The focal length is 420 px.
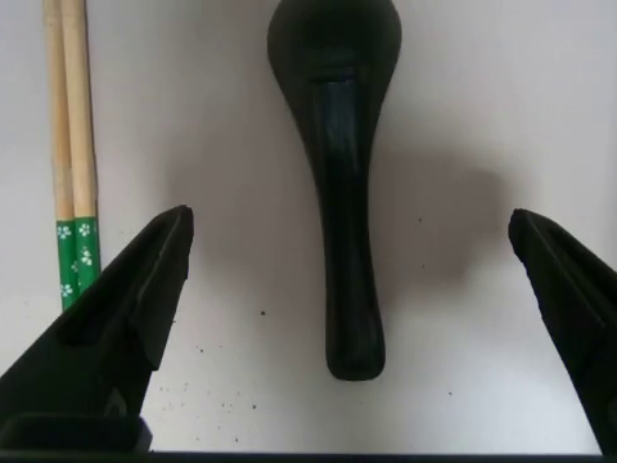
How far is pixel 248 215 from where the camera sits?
170 mm

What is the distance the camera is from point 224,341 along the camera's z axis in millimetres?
182

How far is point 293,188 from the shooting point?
0.166 metres

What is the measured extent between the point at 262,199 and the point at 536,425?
5.91 inches

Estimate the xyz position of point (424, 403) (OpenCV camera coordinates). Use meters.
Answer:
(0.050, 0.074, 0.179)

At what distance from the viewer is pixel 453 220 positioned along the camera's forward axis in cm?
16.3

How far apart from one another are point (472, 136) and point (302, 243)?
7.8cm

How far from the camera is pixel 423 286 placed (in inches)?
6.67

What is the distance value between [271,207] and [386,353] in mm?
78

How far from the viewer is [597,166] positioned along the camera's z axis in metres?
0.158

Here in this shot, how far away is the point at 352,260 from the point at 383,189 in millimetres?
31

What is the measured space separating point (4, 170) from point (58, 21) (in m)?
0.063

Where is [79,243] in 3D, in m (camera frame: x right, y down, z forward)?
(-0.090, 0.005, 0.168)

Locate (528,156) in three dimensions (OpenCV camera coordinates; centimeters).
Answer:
(8.5, -2.9, 15.7)

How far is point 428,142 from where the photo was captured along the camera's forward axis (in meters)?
0.160

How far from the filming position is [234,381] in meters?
0.185

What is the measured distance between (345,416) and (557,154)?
0.138 metres

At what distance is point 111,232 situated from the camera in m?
0.174
